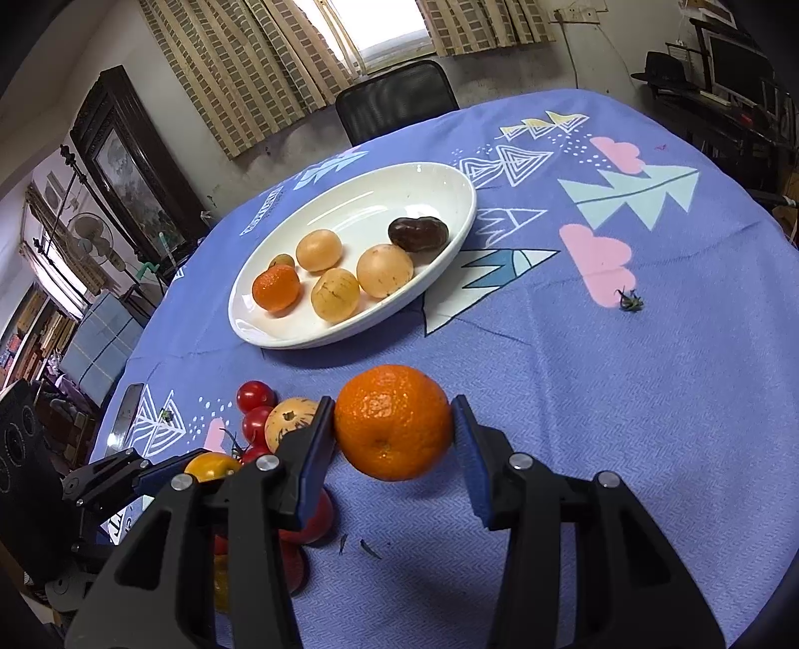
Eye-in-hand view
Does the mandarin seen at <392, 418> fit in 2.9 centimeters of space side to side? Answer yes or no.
No
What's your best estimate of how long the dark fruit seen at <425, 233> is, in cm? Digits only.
4
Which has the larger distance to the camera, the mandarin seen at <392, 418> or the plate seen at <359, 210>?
plate
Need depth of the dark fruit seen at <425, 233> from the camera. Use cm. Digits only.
21
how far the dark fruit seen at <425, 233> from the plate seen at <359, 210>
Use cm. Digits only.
16
